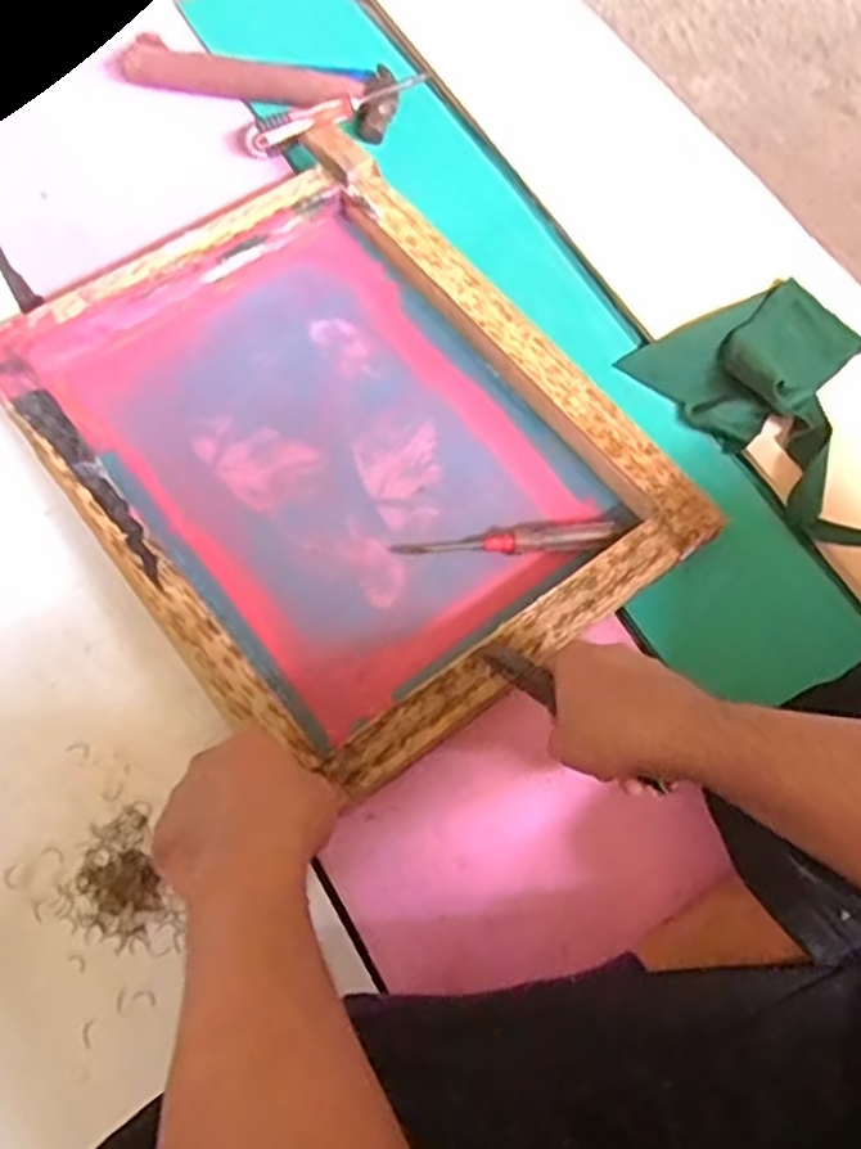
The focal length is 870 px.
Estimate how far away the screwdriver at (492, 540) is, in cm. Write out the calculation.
Opposite edges: (388, 550), (624, 531)
True size parallel to the image plane ≈ 17.8 cm
Apparent size = sqrt((624 - 388)^2 + (550 - 531)^2) = 237 px
Distance from the camera = focal length * true size / apparent size = 870 * 17.8 / 237 = 65.3 cm
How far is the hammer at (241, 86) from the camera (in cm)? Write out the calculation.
Opposite edges: (123, 47), (395, 114)
True size parallel to the image plane ≈ 27.5 cm
Apparent size = sqrt((395 - 123)^2 + (114 - 47)^2) = 280 px
Distance from the camera = focal length * true size / apparent size = 870 * 27.5 / 280 = 85.4 cm
